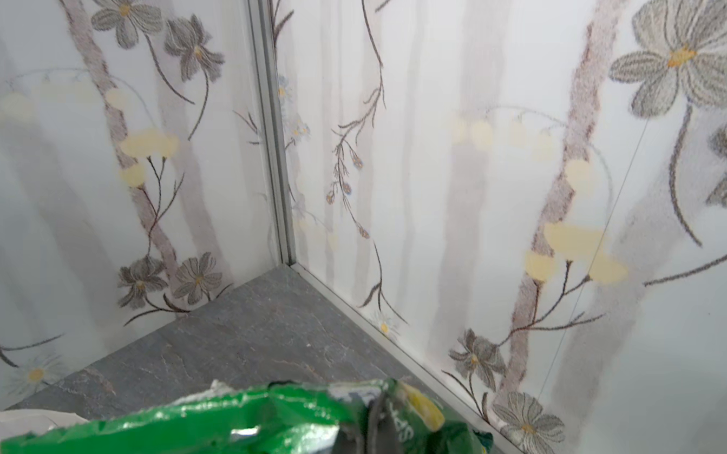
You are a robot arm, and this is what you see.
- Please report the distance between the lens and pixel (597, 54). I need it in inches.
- 13.1 inches
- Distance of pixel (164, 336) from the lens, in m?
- 0.700 meters
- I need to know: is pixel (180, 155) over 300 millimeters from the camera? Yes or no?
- yes
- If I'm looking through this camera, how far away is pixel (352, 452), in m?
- 0.076 meters
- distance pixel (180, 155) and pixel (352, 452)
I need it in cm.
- 69.3 centimeters
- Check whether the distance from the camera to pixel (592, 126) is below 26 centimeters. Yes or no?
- no
